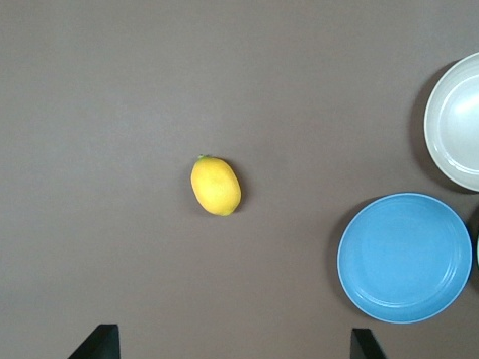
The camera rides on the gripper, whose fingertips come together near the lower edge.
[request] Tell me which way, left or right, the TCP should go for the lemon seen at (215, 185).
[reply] left
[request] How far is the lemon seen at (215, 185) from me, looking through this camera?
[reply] about 0.537m
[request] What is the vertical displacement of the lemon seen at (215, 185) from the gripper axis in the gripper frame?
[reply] up: 0.049m
